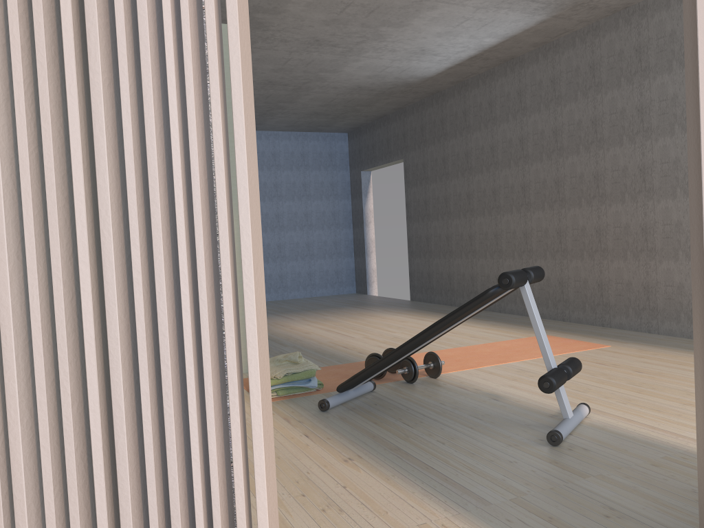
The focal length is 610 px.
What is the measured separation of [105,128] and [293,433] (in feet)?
7.96

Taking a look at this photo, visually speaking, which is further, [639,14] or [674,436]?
[639,14]

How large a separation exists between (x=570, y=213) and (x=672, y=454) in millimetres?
3778

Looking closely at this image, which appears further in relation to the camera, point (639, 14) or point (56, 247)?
point (639, 14)

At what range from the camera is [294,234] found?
33.2ft

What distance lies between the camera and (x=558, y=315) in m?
6.15

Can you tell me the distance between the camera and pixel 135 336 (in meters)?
0.82

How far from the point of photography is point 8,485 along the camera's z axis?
29.0 inches

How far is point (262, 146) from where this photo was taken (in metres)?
9.88

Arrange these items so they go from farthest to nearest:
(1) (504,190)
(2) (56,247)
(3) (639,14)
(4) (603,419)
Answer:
(1) (504,190)
(3) (639,14)
(4) (603,419)
(2) (56,247)

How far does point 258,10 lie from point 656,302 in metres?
4.03

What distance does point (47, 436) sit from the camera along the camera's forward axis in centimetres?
74

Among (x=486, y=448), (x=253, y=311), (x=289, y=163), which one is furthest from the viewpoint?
(x=289, y=163)

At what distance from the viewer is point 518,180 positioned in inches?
258

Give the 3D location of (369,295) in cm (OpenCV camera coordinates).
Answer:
(29, 52, 1005)

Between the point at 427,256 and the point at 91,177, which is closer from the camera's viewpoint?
the point at 91,177

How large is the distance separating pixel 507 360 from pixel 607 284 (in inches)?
69.4

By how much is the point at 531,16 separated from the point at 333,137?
5.45m

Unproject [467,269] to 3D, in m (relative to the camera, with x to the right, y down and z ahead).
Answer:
(1.42, 0.07, 7.54)

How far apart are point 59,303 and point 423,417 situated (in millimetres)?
2588

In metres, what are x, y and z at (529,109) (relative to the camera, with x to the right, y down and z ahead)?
(1.85, -1.60, 6.34)

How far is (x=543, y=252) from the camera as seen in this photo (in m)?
6.29

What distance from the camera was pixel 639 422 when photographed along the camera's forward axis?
2.86 meters
